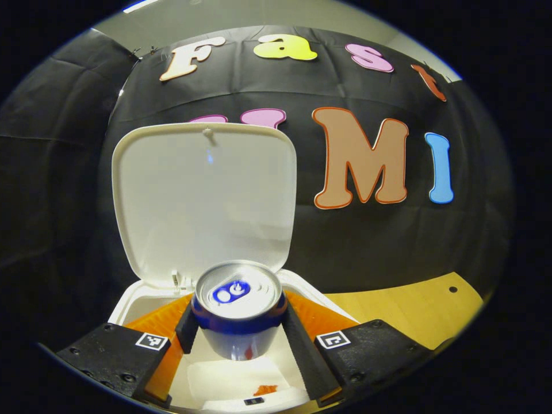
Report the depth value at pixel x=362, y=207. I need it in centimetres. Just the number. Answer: 45.9
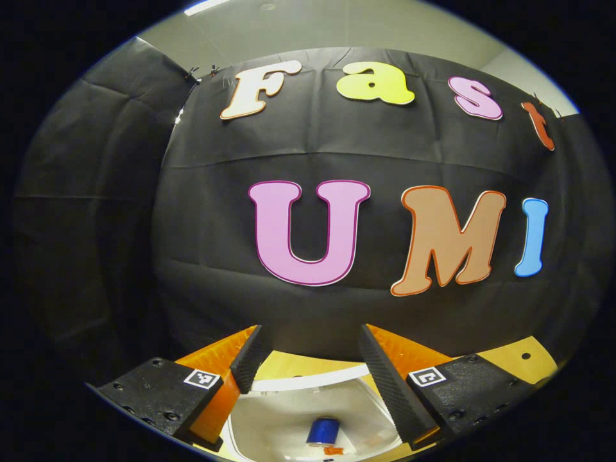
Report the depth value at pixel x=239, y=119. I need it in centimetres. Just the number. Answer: 51.7
